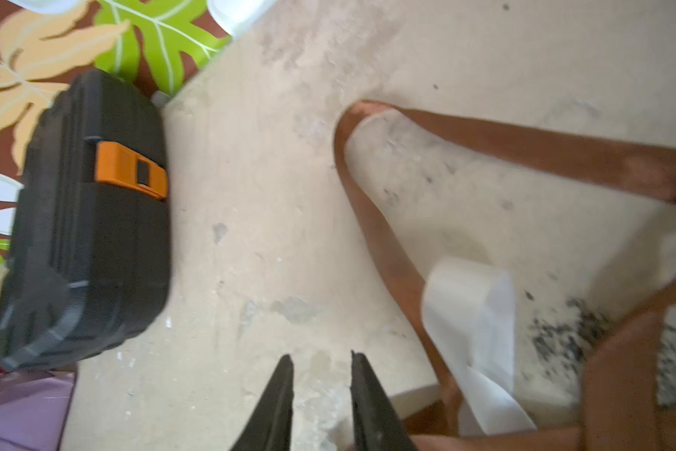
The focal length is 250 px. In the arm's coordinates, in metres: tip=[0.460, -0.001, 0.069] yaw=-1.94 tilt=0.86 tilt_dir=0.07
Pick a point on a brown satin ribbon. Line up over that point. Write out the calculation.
Brown satin ribbon: at (618, 433)
Where the gripper would land: (364, 348)
Gap right in the picture ≈ 0.096 m
Gap up in the picture ≈ -0.020 m
Picture right, in the arm's axes = (cos(yaw), sin(yaw)) = (cos(-1.94), sin(-1.94)) = (-0.361, -0.933)
Picture up, in the arm's axes = (-sin(yaw), cos(yaw)) = (0.933, -0.361)
Move = gap right × picture right + gap up × picture up = 0.096 × (-0.361, -0.933) + (-0.020) × (0.933, -0.361) = (-0.053, -0.082) m
Goal = tip + move = (0.460, -0.001) + (-0.053, -0.082) = (0.407, -0.083) m
Distance to move = √((-0.053)² + (-0.082)²) = 0.098 m
Lined up before moving (within 0.02 m)? 0.098 ≥ 0.02, so no
